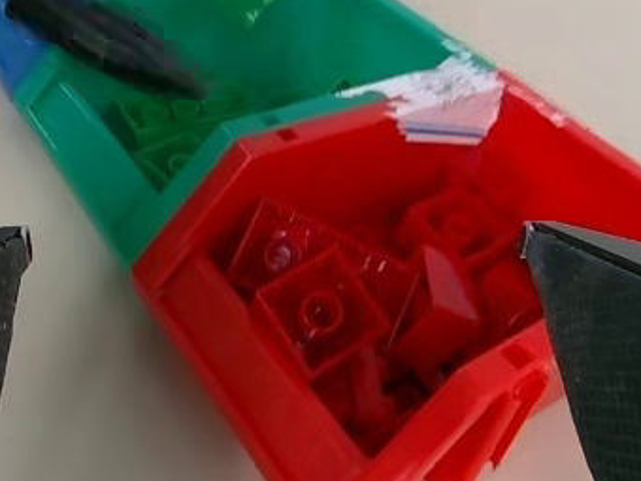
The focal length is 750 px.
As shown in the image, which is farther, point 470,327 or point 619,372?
point 470,327

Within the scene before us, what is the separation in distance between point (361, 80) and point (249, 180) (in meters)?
0.138

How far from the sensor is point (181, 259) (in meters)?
0.255

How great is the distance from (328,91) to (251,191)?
14.2 centimetres

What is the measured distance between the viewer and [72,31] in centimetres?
25.5

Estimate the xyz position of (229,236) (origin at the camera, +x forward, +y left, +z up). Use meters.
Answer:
(0.265, 0.033, 0.002)

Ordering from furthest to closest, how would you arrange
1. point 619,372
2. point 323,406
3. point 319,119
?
1. point 319,119
2. point 323,406
3. point 619,372

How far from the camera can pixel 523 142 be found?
32.2 centimetres

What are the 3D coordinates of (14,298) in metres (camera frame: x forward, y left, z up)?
(0.094, 0.039, -0.008)

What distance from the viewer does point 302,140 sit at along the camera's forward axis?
10.28 inches

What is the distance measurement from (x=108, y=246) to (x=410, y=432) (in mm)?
134

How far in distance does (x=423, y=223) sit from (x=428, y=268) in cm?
3.2

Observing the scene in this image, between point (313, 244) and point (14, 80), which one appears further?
point (14, 80)

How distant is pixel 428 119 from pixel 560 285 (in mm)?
211

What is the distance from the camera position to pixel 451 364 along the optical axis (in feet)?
0.878

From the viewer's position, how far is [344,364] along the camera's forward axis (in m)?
0.244

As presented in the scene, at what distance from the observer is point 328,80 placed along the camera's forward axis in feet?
1.261

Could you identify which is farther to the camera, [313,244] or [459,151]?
[459,151]

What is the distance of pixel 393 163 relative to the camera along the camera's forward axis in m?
0.301

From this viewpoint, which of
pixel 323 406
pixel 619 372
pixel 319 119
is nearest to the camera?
pixel 619 372

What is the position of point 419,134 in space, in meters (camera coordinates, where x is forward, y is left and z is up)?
(0.302, -0.039, 0.042)

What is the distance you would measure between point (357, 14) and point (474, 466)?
22.7 cm

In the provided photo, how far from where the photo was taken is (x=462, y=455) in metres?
0.224
